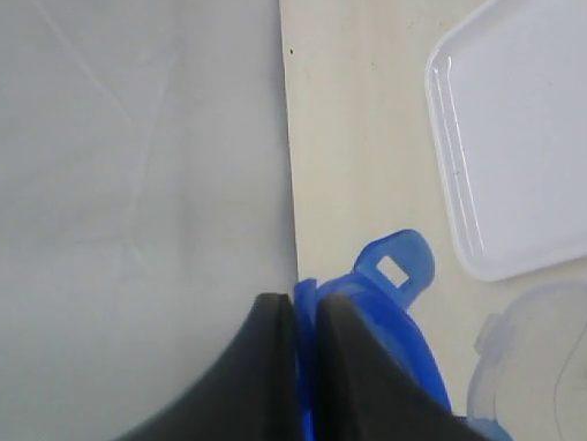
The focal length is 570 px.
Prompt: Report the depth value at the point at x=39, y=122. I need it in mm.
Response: 544 mm.

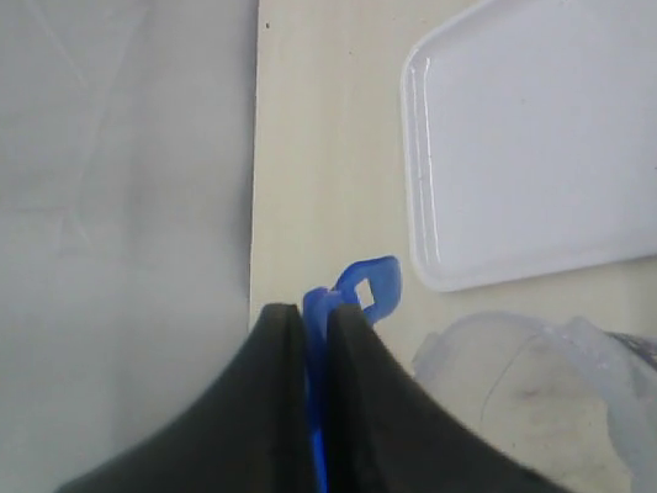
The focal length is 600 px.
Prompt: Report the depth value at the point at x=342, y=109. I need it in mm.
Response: 542 mm.

